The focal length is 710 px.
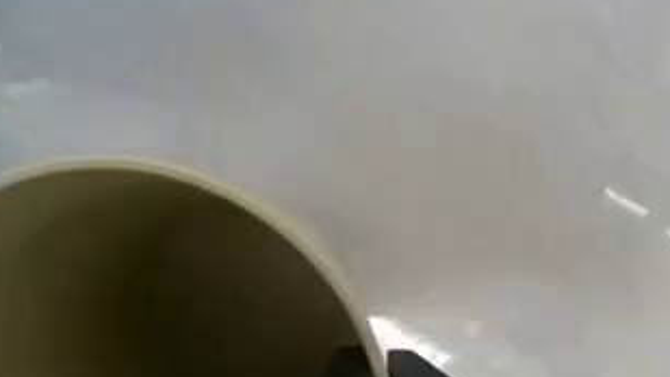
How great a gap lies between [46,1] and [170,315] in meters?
0.189

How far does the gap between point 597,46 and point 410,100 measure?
0.067 metres

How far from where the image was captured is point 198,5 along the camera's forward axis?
286 mm

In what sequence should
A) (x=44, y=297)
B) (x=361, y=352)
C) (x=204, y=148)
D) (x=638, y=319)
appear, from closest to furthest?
(x=361, y=352), (x=44, y=297), (x=638, y=319), (x=204, y=148)

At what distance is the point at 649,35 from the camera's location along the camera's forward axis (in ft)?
0.820

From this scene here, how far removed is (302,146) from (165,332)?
12.2 cm

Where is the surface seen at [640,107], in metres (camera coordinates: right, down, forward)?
(0.106, -0.028, 0.249)

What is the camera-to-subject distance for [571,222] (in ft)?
0.829

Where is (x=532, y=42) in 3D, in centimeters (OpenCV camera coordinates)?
(7.0, -5.2, 25.8)

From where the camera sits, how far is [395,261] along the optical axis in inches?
10.46

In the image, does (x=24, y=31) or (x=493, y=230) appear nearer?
(x=493, y=230)

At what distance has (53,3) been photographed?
300 mm

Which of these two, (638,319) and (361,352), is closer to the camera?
(361,352)

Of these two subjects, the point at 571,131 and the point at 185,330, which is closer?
the point at 185,330

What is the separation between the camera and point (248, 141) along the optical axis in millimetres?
280

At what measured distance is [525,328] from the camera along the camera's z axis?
254 mm

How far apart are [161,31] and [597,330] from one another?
203 millimetres

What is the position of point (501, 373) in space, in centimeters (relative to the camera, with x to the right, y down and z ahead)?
(6.2, 6.9, 25.5)

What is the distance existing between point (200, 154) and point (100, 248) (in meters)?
0.150

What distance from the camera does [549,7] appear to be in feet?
0.845

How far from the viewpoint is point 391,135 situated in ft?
0.878

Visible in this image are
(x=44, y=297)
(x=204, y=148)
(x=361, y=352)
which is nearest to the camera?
(x=361, y=352)

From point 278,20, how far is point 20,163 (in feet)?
0.417
